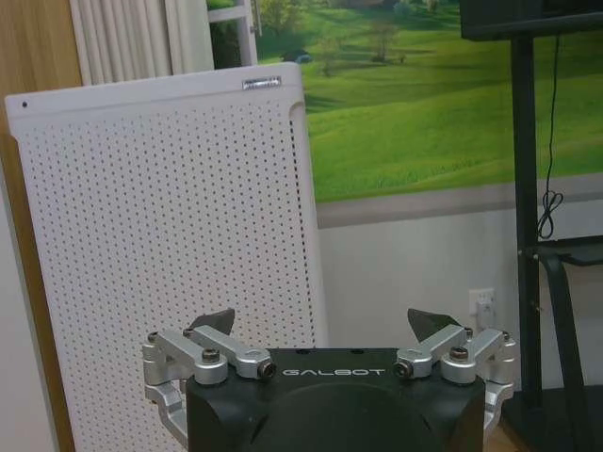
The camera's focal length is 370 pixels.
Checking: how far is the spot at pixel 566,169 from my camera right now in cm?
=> 115.2
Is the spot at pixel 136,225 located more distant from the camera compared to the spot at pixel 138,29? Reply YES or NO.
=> NO
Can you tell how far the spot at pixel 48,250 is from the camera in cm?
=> 70.9
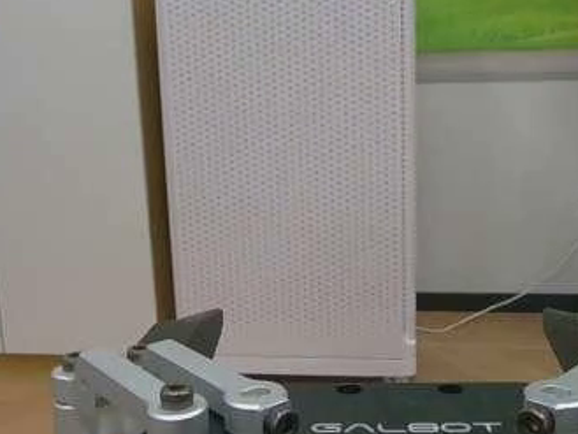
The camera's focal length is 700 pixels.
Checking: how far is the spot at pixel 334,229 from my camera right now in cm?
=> 152.9
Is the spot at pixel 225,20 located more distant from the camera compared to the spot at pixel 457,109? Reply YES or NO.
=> NO
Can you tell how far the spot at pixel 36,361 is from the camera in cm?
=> 182.3
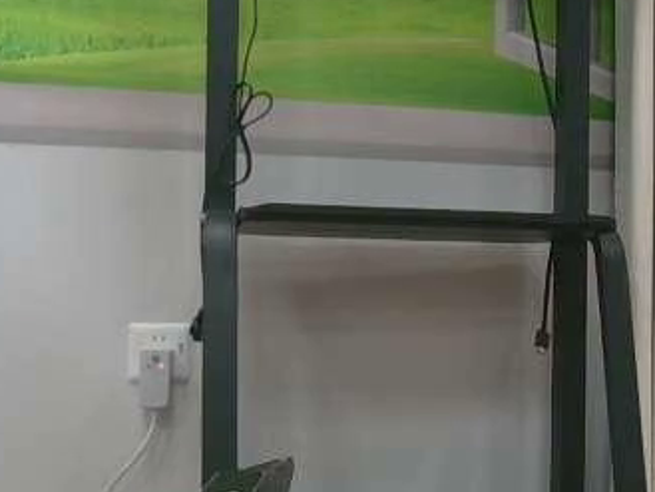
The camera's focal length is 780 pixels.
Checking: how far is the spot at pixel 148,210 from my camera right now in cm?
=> 119.9
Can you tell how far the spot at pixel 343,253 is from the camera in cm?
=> 122.2
